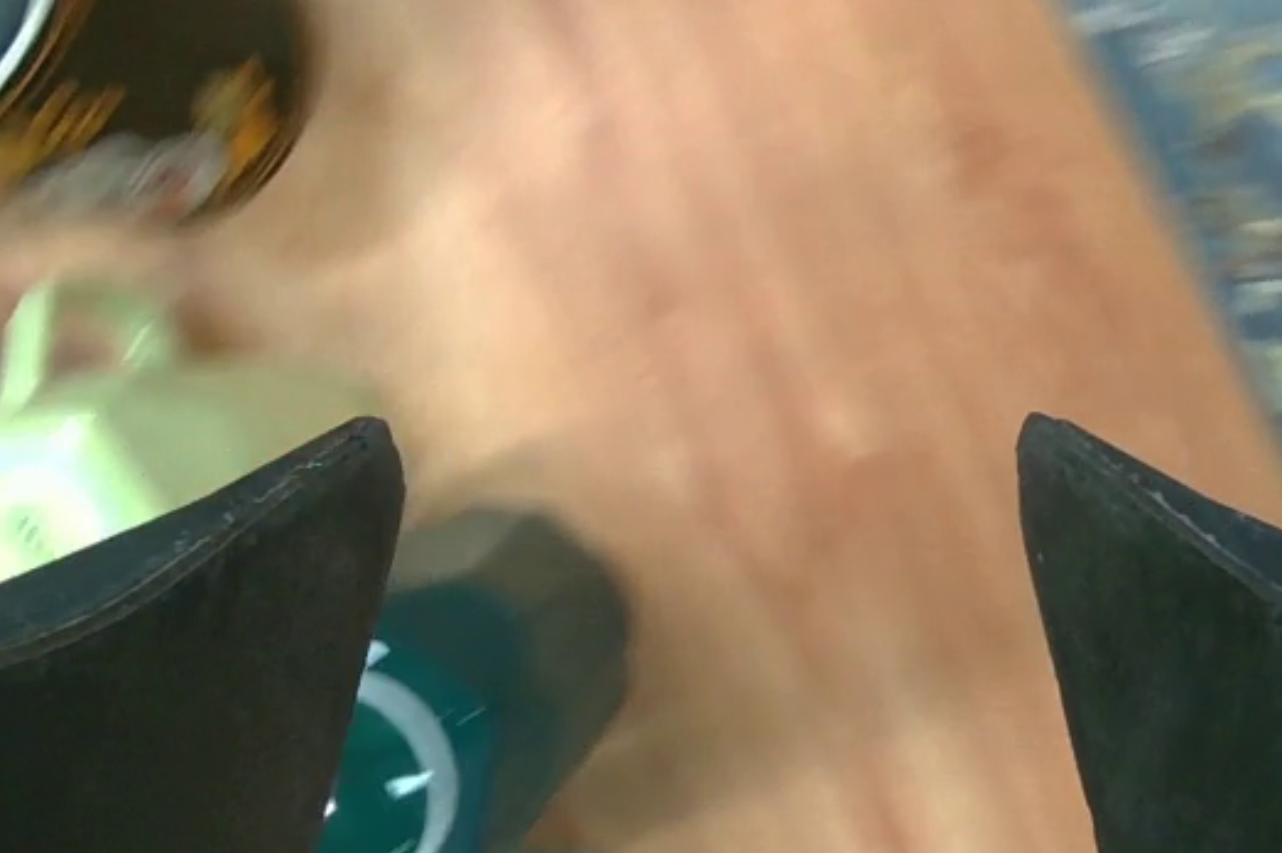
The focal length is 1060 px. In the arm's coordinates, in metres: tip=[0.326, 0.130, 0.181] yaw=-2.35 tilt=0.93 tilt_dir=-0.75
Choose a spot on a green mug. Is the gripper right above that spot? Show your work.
Green mug: pixel (104, 444)
Spot straight below the gripper: (719, 416)
Error right in the picture: about -0.125 m
Error up in the picture: about -0.003 m
Picture right, in the arm's axes = (cos(yaw), sin(yaw)) = (cos(-2.35), sin(-2.35)) = (-0.703, -0.711)
Picture up, in the arm's axes = (-sin(yaw), cos(yaw)) = (0.711, -0.703)
Move = error right * picture right + error up * picture up = -0.125 * (-0.703, -0.711) + (-0.003) * (0.711, -0.703) = (0.086, 0.091) m
Target = tip + move = (0.326, 0.130) + (0.086, 0.091) = (0.412, 0.221) m
Length of the move = sqrt(0.086^2 + 0.091^2) = 0.125 m
Lined up (within 0.02 m)? 0.125 >= 0.02, so no
